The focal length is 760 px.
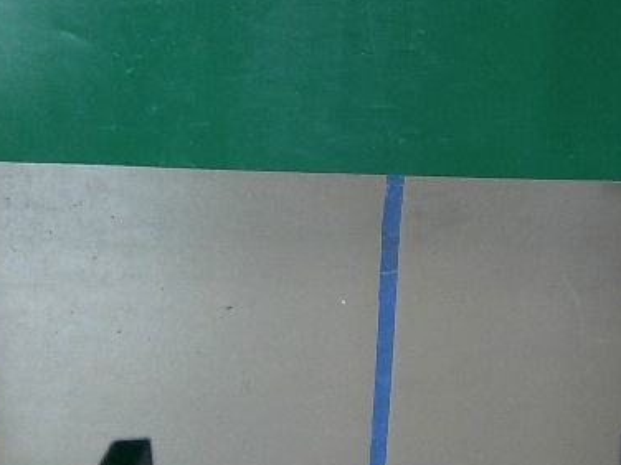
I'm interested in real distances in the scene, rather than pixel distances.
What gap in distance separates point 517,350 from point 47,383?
0.930ft

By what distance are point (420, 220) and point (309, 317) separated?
3.45 inches

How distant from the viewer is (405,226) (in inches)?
17.31

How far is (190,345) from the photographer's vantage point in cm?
46.5

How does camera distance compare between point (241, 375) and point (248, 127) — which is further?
point (241, 375)

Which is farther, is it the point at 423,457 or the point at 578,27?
the point at 423,457

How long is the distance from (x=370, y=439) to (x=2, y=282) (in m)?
0.24

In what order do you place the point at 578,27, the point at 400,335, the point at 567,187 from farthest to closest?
the point at 400,335
the point at 567,187
the point at 578,27

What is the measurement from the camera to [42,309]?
1.509 ft

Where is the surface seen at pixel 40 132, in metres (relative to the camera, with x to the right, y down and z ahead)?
(-0.126, -0.047, 0.357)

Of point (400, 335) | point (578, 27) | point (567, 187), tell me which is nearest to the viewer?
point (578, 27)

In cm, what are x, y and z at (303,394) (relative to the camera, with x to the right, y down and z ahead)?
(-0.4, 9.8, 47.3)

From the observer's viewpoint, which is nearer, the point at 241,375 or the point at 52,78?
the point at 52,78

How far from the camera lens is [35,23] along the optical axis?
0.34m

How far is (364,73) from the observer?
13.54 inches

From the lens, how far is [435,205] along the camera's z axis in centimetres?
43.5

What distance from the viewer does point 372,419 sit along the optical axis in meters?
0.48

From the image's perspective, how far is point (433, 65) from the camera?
34.2 centimetres

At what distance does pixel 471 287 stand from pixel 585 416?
0.11 m

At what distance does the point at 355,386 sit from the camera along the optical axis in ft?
1.54

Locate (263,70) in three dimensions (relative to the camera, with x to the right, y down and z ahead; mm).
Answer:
(-22, -74, 345)

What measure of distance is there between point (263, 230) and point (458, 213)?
11.2cm

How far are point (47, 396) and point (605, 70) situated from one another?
0.37 metres
